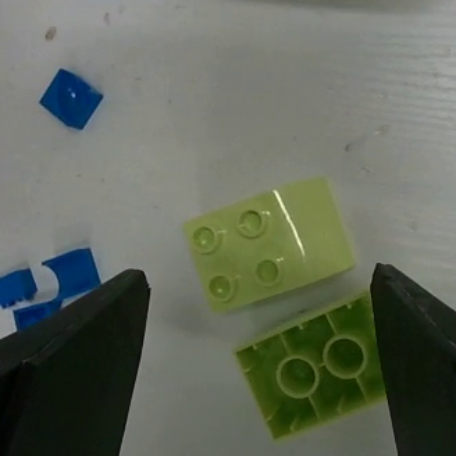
<question>Turn this picture upside down. Is the lime green square lego located at (277, 242) then on the left or right of the blue brick located at (14, 288)? Answer in JSON.</question>
<answer>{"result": "left"}</answer>
<question>If we want the blue brick located at (14, 288) and the lime green square lego located at (277, 242) less likely to touch, which way should the lime green square lego located at (277, 242) be nudged sideways in the picture, left or right? Answer in JSON.</question>
<answer>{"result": "right"}</answer>
